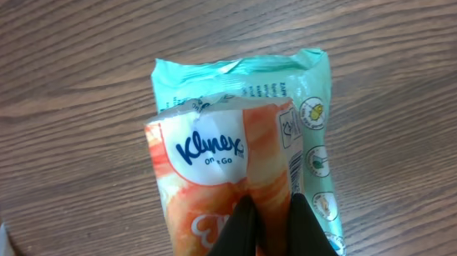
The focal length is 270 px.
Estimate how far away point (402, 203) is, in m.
0.221
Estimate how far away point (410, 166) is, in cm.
21.9
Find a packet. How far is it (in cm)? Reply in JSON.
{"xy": [225, 139], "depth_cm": 8.3}
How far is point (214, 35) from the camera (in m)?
0.215
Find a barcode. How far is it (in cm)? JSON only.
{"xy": [295, 163], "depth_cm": 9.4}
